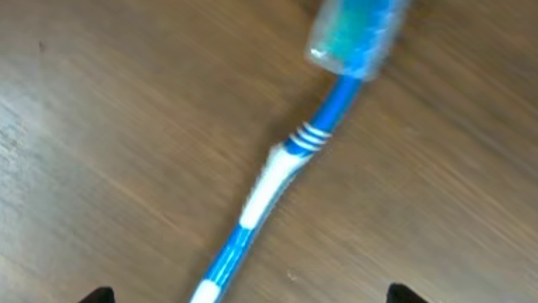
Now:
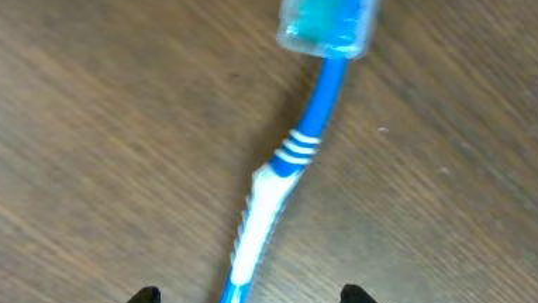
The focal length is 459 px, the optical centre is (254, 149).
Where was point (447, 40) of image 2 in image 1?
[462, 54]
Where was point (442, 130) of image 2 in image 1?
[465, 129]
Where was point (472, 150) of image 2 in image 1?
[495, 144]
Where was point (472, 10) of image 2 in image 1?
[484, 27]
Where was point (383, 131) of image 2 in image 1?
[411, 132]
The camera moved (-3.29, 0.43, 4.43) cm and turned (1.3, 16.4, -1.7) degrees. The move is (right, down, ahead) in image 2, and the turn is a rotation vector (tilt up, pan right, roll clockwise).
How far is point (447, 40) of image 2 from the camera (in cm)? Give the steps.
In image 1: (462, 54)
Lens distortion: small
Without the rotation = (462, 54) rotated by (-1.3, -16.4, 1.7) degrees = (320, 76)
Shift in x = 320 - 447 = -127 px
Pixels from centre = 320 - 254 = 66 px
Depth = (focal length · move right - pixels from centre · move ahead) / shift = (459 · (-3.29) - 66 · 4.43) / (-127) = (-1510.11 - 292.38) / (-127) = -1802.49 / (-127) = 14.2 cm
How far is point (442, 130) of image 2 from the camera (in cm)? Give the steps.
In image 1: (465, 129)
Lens distortion: small
Without the rotation = (465, 129) rotated by (-1.3, -16.4, 1.7) degrees = (321, 145)
Shift in x = 321 - 442 = -121 px
Pixels from centre = 321 - 254 = 67 px
Depth = (focal length · move right - pixels from centre · move ahead) / shift = (459 · (-3.29) - 67 · 4.43) / (-121) = (-1510.11 - 296.81) / (-121) = -1806.92 / (-121) = 14.9 cm
